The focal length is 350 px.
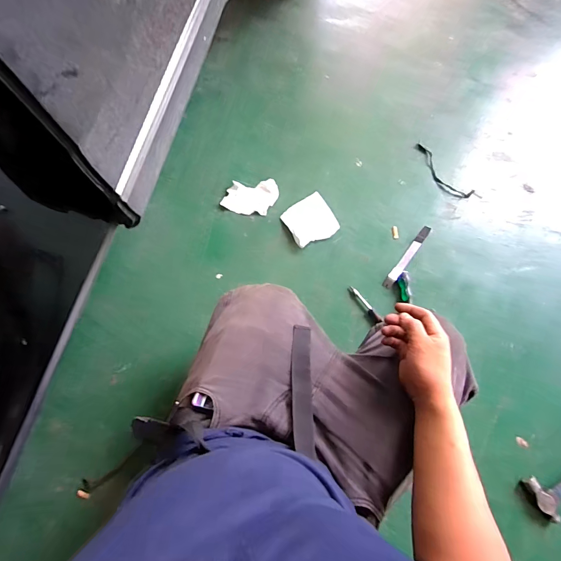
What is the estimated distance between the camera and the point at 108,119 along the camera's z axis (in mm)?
510

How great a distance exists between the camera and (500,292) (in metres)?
0.900

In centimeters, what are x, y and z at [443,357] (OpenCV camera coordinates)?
(23.7, 11.1, 48.1)

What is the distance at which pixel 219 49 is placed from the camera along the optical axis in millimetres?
1300

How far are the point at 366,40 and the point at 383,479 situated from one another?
1.405 meters

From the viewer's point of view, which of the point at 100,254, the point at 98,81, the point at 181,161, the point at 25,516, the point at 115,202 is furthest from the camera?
the point at 181,161

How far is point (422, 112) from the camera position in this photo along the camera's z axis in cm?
112.6

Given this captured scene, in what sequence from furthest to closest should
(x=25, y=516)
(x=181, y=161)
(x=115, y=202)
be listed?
(x=181, y=161)
(x=25, y=516)
(x=115, y=202)

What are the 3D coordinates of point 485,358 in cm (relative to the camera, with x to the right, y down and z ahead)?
(53.8, 20.4, 85.7)

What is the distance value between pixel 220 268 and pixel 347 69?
2.765 feet

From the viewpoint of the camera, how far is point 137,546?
272 mm

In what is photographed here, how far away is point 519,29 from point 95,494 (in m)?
1.989

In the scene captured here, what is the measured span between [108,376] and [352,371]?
670 millimetres

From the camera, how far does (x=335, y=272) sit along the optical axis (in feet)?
3.216

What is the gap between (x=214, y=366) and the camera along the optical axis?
0.602 metres

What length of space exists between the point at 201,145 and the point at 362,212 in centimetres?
55.7

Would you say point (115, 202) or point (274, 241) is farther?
point (274, 241)

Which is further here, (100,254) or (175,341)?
(175,341)

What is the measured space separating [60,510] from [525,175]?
153.1cm

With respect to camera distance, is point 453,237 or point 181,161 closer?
point 453,237

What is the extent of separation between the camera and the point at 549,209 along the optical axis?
0.966 metres

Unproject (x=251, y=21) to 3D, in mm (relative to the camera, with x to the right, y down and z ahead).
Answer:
(-100, -969, 1317)

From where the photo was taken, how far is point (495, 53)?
1.206m
